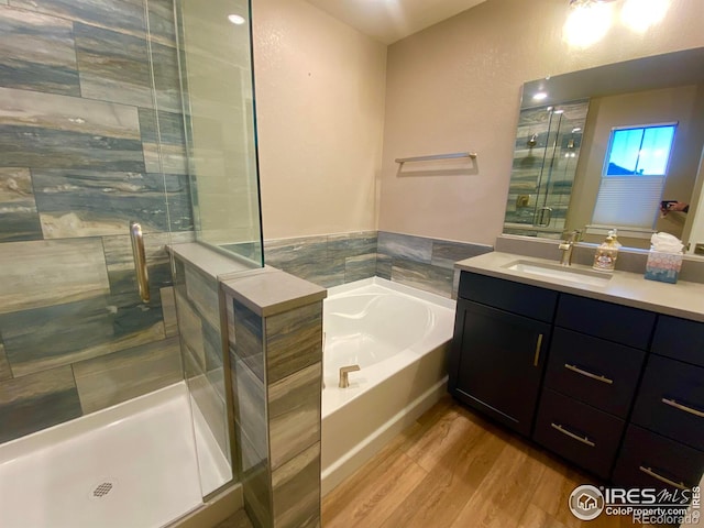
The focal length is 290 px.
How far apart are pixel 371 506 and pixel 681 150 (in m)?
2.12

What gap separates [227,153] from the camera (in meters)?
1.26

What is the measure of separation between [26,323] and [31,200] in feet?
1.79

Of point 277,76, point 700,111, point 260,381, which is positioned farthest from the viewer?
point 277,76

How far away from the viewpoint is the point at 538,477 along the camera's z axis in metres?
1.34

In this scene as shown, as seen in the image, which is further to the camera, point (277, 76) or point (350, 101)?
point (350, 101)

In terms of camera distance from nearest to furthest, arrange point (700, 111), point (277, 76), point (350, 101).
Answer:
point (700, 111) → point (277, 76) → point (350, 101)

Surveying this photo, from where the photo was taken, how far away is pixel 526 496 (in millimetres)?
1256

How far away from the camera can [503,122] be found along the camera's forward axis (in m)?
1.86

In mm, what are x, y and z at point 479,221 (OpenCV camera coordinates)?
(897, -299, 2041)

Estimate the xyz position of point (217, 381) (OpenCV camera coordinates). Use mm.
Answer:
(-561, 487, 1202)

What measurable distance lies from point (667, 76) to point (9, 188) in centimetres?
293

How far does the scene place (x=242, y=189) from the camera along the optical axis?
1.20 meters

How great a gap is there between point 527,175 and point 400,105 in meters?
1.16

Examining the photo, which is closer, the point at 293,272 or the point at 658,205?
the point at 658,205

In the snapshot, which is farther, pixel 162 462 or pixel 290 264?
pixel 290 264

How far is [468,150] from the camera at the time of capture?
203cm

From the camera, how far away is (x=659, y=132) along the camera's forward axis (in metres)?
1.37

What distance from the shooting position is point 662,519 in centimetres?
114

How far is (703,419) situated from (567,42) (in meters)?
1.84

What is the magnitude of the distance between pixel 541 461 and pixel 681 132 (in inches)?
66.2

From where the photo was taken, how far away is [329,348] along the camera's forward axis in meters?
2.20

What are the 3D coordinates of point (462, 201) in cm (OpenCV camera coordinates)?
(80, -45, 210)
